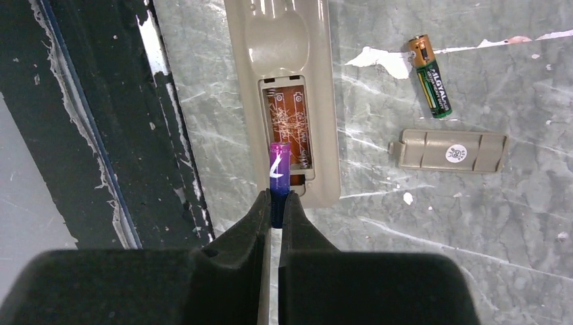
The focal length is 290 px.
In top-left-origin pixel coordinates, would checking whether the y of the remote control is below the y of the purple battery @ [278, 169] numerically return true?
Yes
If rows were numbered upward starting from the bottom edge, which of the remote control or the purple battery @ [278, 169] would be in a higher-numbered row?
The remote control
